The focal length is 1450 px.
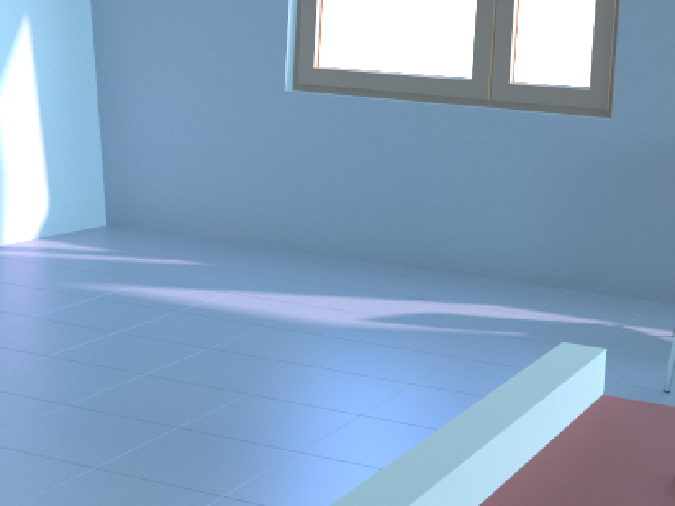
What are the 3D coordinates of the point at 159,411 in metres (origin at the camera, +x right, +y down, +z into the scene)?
(-0.49, 0.43, 4.02)

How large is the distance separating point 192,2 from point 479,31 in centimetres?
137

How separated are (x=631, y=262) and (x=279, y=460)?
262 centimetres

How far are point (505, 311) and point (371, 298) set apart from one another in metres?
0.52

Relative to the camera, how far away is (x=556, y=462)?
1364 millimetres

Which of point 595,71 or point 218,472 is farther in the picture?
point 595,71

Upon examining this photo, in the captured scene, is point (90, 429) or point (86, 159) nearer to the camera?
point (90, 429)

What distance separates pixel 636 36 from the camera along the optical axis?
5741mm

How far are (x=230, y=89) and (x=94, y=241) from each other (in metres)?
0.91

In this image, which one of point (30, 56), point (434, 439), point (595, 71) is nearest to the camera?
point (434, 439)

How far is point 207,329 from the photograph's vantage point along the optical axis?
4.98 metres

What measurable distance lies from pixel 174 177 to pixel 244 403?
274 centimetres

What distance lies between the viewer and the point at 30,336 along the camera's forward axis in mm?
4756

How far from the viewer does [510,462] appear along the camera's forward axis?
4.30 feet

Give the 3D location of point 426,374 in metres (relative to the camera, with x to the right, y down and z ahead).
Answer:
(0.28, 0.37, 4.57)

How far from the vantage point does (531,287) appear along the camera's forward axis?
601 cm

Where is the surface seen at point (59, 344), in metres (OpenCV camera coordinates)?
(-0.89, 0.29, 4.67)

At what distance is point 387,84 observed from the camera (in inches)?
247

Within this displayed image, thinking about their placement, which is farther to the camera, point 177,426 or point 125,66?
point 125,66

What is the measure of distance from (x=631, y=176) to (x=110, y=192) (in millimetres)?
2494

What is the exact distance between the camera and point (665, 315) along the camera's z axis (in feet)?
18.5

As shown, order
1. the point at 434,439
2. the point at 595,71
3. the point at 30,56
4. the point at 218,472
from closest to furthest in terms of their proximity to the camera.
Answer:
1. the point at 434,439
2. the point at 218,472
3. the point at 595,71
4. the point at 30,56

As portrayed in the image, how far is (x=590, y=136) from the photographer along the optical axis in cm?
588
